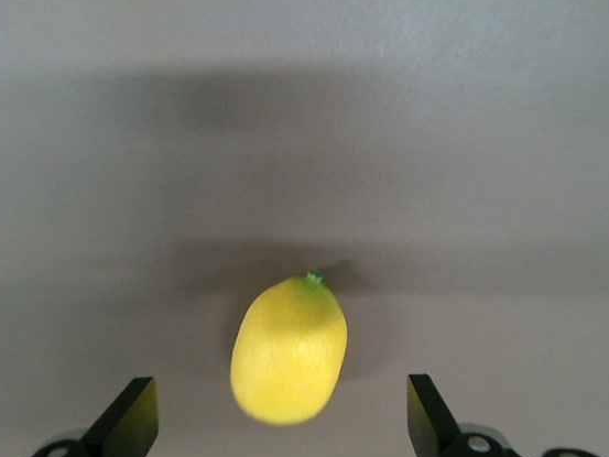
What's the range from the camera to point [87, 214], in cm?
~26.2 cm.
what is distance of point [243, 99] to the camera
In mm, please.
~229 mm.
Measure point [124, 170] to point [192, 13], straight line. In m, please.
~0.095 m.
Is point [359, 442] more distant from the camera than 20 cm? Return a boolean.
True
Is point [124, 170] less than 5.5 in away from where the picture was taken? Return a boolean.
False
